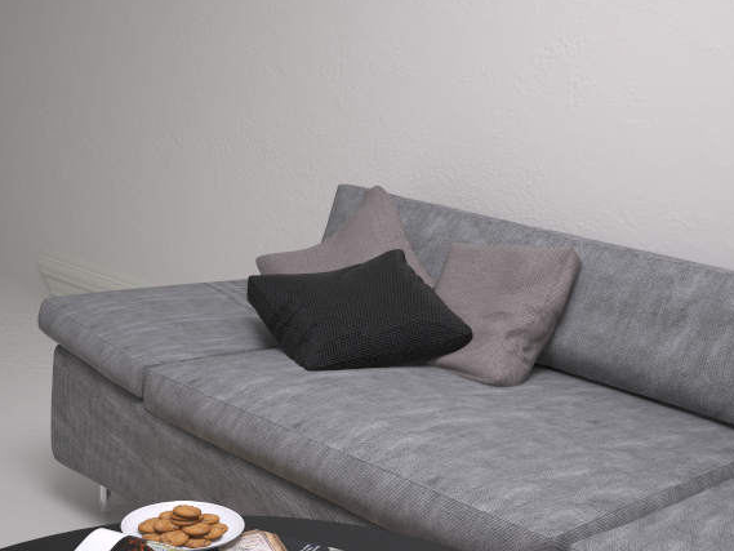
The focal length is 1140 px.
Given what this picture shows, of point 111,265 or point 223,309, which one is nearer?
point 223,309

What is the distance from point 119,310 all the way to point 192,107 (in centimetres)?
162

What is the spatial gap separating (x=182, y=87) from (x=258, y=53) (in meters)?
0.44

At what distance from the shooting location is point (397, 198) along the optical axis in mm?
3142

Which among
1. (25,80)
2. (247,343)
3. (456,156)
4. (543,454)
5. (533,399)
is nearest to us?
(543,454)

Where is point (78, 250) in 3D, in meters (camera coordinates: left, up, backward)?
(1.17, 0.10, -4.83)

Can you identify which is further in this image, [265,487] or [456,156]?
[456,156]

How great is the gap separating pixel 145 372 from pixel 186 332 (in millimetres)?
201

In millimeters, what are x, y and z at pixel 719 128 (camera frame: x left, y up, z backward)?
(-853, 359, -2722)

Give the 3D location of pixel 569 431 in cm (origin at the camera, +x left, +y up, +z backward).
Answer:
(-40, -31, -220)

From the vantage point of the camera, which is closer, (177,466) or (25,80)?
(177,466)

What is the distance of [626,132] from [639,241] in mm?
284

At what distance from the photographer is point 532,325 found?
8.36ft

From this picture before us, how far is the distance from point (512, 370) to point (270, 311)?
57 centimetres

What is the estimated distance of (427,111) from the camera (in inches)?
134

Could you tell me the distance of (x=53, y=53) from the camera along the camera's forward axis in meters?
4.82

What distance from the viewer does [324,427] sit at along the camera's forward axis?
7.10 feet

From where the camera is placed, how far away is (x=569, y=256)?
8.53 feet

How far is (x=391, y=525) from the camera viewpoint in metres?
1.97

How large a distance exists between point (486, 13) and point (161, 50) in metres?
1.53

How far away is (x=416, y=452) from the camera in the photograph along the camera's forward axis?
204 centimetres

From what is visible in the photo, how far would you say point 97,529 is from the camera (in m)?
1.53

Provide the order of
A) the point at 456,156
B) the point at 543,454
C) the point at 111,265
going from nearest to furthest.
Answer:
the point at 543,454 < the point at 456,156 < the point at 111,265
